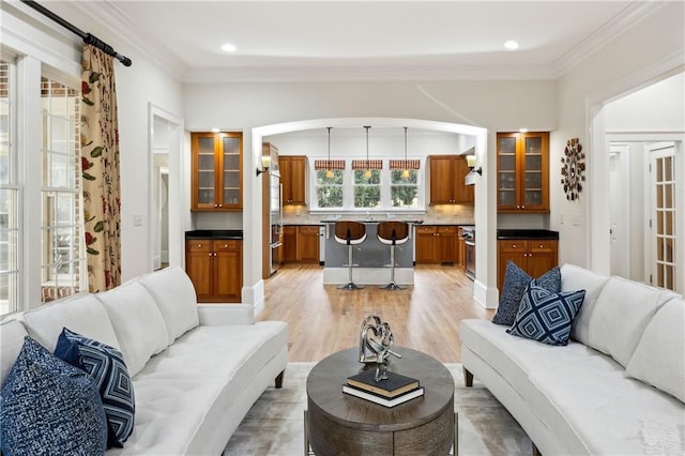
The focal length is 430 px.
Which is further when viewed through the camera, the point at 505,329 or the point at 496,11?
the point at 496,11

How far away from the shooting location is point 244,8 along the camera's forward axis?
3.70m

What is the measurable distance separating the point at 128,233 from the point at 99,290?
0.86 meters

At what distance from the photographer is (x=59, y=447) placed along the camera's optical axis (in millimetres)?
1289

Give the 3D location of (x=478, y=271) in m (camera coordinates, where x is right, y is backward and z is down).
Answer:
(1.91, -5.94, 0.61)

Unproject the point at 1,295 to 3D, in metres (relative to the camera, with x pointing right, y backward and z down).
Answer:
(-2.35, -2.93, 0.47)

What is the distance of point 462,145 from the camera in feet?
31.0

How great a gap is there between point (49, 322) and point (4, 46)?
213 cm

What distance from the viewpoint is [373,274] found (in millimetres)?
7164

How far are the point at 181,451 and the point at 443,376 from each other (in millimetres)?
1224

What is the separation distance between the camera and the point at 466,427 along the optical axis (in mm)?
2469

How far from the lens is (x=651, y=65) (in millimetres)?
3645

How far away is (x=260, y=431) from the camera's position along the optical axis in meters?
2.44

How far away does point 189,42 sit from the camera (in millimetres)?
4531

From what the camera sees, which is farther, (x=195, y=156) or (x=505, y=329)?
(x=195, y=156)

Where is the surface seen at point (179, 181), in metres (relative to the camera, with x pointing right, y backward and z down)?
(-2.14, -5.59, -0.61)

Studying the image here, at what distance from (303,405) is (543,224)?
15.5 ft

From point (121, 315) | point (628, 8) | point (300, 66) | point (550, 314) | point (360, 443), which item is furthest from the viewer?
point (300, 66)

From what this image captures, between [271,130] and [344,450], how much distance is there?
466 cm

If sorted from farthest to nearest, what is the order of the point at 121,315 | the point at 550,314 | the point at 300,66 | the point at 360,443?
the point at 300,66, the point at 550,314, the point at 121,315, the point at 360,443

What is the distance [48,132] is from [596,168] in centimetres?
528

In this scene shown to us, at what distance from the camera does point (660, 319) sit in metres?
1.99

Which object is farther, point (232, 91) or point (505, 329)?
point (232, 91)
